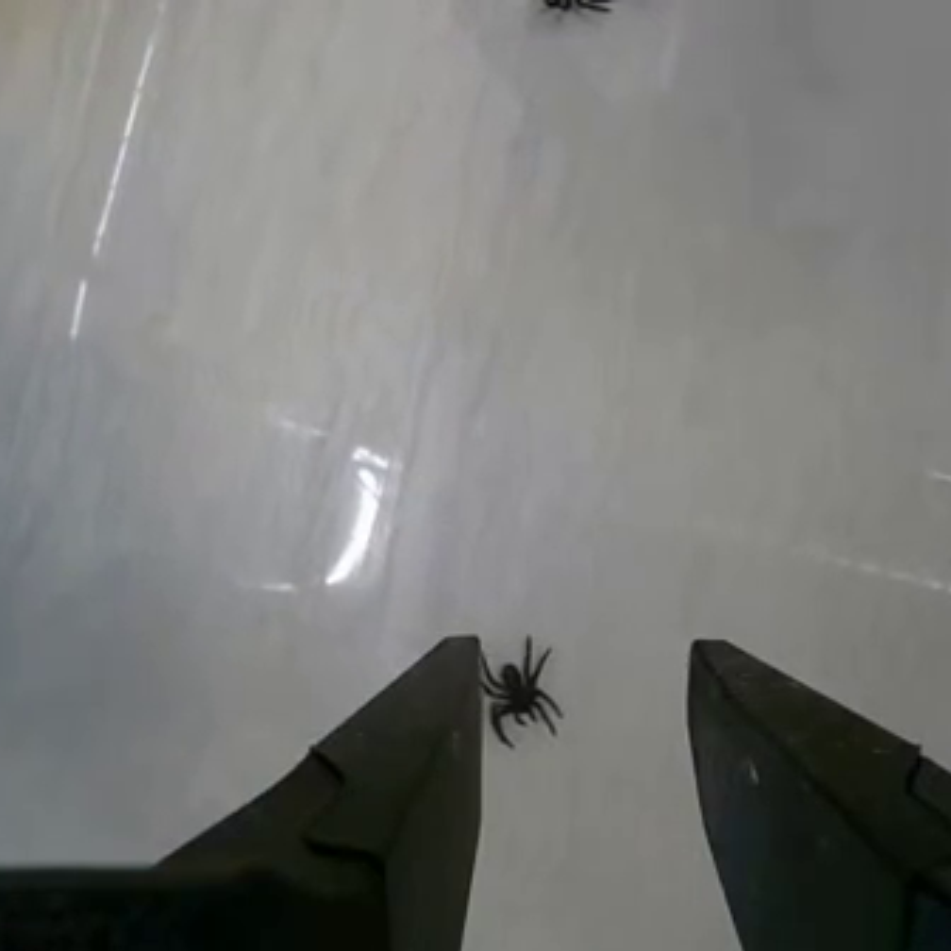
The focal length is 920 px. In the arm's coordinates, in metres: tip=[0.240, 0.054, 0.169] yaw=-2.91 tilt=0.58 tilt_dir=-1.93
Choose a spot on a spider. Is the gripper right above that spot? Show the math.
Spider: at (519, 689)
Spot straight below the gripper: (339, 649)
Offset right in the picture ≈ 0.057 m
Offset up in the picture ≈ -0.014 m
Picture right, in the arm's axes = (cos(yaw), sin(yaw)) = (cos(-2.91), sin(-2.91)) = (-0.973, -0.230)
Picture up, in the arm's axes = (-sin(yaw), cos(yaw)) = (0.230, -0.973)
Move = offset right × picture right + offset up × picture up = 0.057 × (-0.973, -0.230) + (-0.014) × (0.230, -0.973) = (-0.059, 0.001) m
Target = tip + move = (0.240, 0.054) + (-0.059, 0.001) = (0.181, 0.055) m
Length of the move = √((-0.059)² + 0.001²) = 0.059 m
Lined up (within 0.02 m)? 0.059 ≥ 0.02, so no
